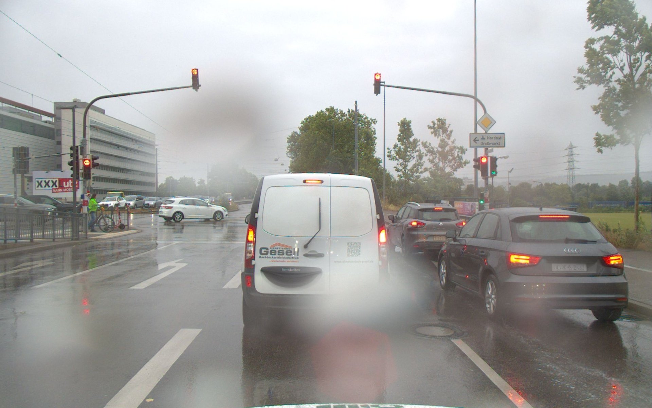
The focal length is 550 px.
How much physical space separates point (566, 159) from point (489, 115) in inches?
142

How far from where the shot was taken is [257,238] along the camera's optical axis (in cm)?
613

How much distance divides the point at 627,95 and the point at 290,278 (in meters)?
14.6

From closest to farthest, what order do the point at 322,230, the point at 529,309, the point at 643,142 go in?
1. the point at 322,230
2. the point at 529,309
3. the point at 643,142

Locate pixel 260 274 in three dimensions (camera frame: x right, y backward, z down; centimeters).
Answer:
(-79, -615, 79)

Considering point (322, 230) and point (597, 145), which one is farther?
point (597, 145)

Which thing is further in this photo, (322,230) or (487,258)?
(487,258)

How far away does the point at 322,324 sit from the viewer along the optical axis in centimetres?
599

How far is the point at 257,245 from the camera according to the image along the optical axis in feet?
20.2

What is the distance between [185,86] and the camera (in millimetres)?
23086

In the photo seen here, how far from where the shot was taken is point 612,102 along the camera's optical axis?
17.2 meters

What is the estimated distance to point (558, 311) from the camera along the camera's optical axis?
21.4ft

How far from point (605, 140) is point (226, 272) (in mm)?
16201

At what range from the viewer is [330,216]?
614cm

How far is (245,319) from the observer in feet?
19.7

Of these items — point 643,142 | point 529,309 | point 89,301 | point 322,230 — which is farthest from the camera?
point 89,301

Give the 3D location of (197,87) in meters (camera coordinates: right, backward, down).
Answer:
(-5.60, -22.89, -4.50)

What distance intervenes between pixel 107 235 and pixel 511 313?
752 inches

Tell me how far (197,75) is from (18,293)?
1097 cm

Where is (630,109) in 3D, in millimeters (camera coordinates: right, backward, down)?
(9333, -17132, -2693)

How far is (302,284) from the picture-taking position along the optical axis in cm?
610

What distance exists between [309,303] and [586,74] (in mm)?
15145

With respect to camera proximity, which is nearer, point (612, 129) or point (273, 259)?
point (273, 259)
